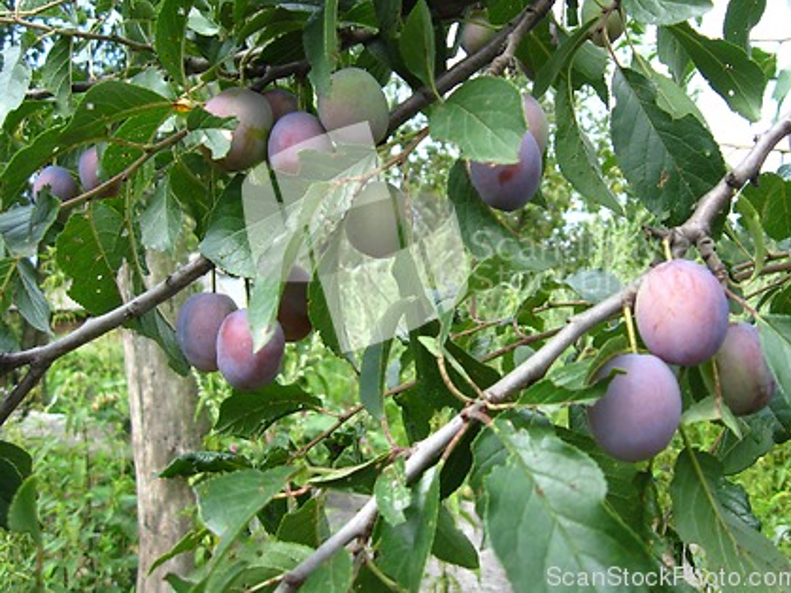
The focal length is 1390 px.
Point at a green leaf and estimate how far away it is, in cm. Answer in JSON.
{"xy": [550, 510], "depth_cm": 49.8}
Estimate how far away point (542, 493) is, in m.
0.503
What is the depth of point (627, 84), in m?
0.666
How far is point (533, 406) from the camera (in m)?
0.530
